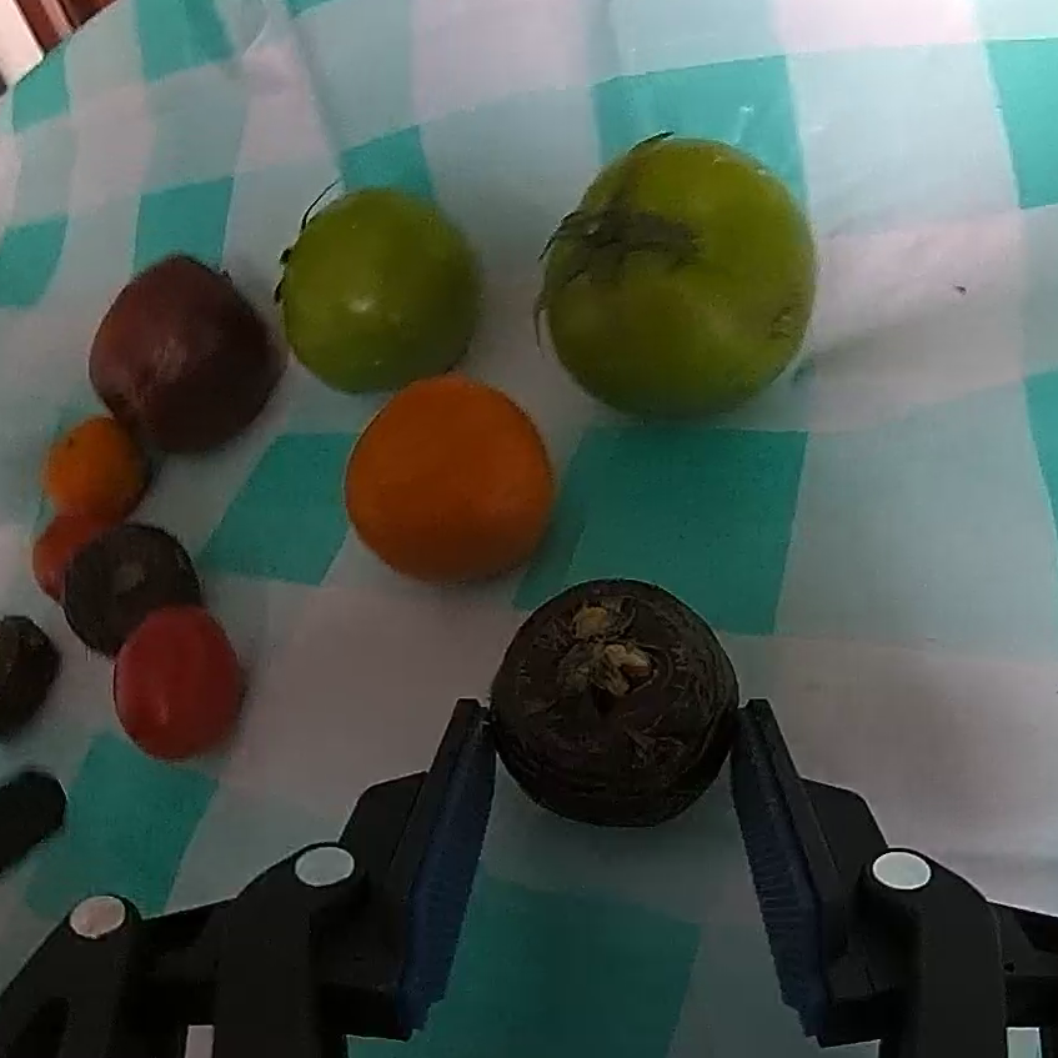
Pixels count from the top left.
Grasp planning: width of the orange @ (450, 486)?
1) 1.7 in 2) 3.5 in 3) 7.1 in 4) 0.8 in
1
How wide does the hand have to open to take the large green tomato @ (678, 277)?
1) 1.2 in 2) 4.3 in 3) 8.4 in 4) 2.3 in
4
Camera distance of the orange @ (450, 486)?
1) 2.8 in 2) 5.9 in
2
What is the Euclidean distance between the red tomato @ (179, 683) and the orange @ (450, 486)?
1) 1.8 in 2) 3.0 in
2
